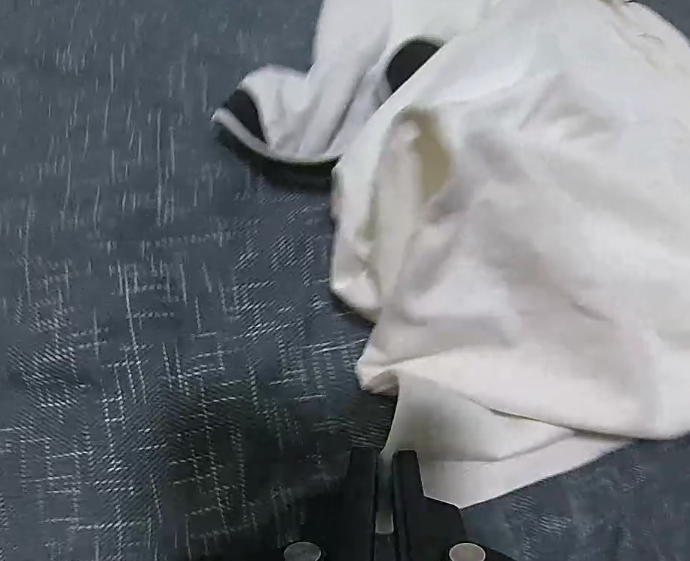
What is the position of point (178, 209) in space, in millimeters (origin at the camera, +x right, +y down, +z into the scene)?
(-58, -26, 154)

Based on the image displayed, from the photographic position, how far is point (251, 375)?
13.7 cm

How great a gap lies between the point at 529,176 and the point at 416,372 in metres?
0.083

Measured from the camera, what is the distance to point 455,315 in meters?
0.143

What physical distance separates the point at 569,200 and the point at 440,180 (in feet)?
0.180

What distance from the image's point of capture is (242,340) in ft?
0.464

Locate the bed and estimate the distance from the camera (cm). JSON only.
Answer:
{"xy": [40, 276], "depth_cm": 13.4}

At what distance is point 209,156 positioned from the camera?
0.544 ft

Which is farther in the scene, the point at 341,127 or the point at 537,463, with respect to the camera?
the point at 341,127

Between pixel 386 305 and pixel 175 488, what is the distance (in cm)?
8.6

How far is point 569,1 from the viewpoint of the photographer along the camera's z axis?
29.1cm

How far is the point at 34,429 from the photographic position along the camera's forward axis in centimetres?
11.4

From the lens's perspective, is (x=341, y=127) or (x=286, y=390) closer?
(x=286, y=390)

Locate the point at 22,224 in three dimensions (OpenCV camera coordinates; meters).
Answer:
(-0.118, -0.024, 0.139)

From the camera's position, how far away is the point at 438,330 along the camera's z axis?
0.143 meters

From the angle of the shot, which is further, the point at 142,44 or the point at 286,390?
the point at 142,44

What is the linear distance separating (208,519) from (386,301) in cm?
8.7

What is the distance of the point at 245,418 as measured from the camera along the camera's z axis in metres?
0.131
